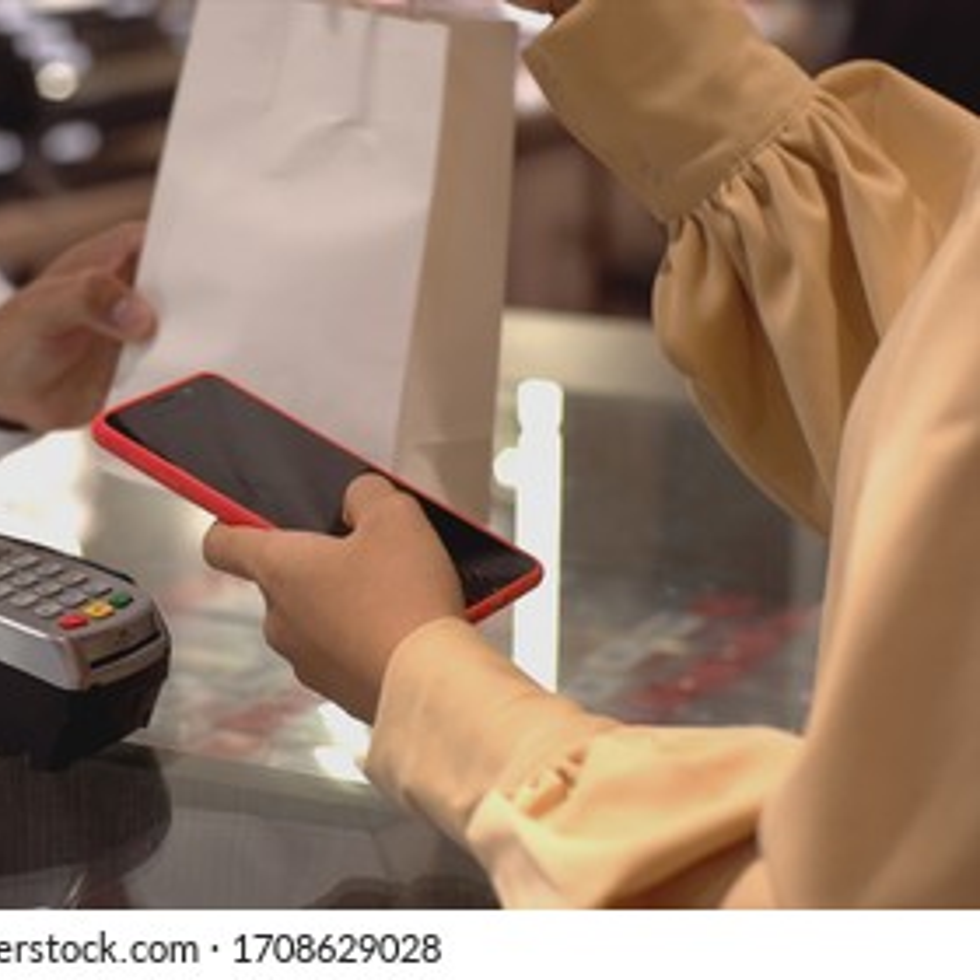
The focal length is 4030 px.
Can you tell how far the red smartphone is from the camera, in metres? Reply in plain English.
Close to 1.37 metres.
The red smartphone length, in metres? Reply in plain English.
0.16 metres or so.
